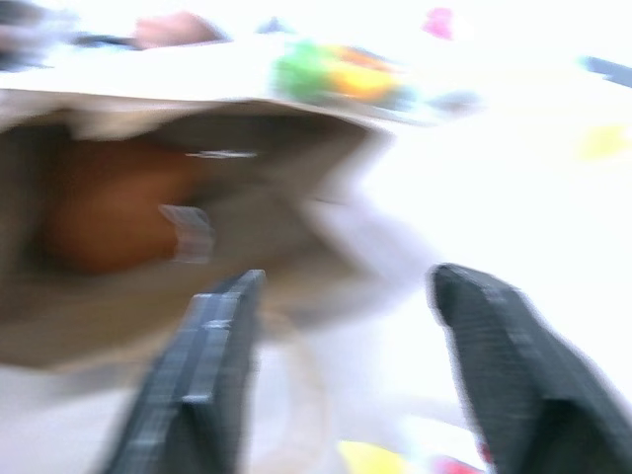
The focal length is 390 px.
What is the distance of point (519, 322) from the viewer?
6.9 centimetres

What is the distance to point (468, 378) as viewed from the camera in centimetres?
8.2

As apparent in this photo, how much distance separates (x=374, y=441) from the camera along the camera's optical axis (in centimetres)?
15.7

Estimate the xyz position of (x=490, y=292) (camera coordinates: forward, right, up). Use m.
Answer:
(0.077, 0.036, -0.011)

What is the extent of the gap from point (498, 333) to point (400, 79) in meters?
0.394

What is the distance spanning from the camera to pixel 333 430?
6.34 inches

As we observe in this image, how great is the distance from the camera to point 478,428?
77mm

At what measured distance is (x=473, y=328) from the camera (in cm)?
8.0

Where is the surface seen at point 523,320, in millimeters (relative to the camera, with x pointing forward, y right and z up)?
(70, 38, -15)

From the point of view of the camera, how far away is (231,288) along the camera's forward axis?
0.082 metres

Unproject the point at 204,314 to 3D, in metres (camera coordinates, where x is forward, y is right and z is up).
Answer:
(0.073, -0.020, -0.015)

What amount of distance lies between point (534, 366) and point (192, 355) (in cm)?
5.6

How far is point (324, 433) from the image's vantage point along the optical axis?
0.160 m

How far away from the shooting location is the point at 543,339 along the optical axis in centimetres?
6.6
